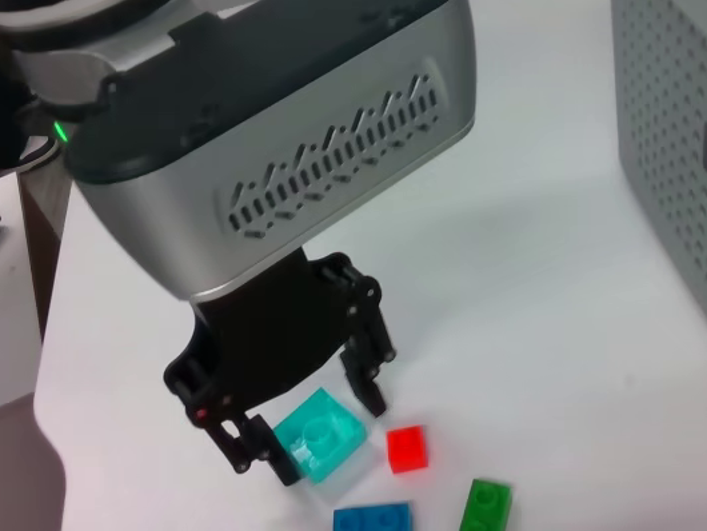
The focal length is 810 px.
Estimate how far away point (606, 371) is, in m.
0.359
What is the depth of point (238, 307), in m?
0.261
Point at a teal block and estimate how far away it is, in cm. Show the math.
Pixel: (320, 434)
Opposite edges: (293, 458), (347, 410)
Span in pixels = sqrt((347 - 293)^2 + (458 - 410)^2) = 72 px
Physical span ≈ 3.1 cm
Depth = focal length * physical span / span in pixels = 810 * 3.1 / 72 = 34.9 cm
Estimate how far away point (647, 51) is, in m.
0.344
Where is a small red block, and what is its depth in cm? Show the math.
Pixel: (407, 444)
Opposite edges: (403, 428), (410, 470)
Span in pixels = sqrt((410 - 403)^2 + (470 - 428)^2) = 43 px
Physical span ≈ 1.8 cm
Depth = focal length * physical span / span in pixels = 810 * 1.8 / 43 = 33.9 cm
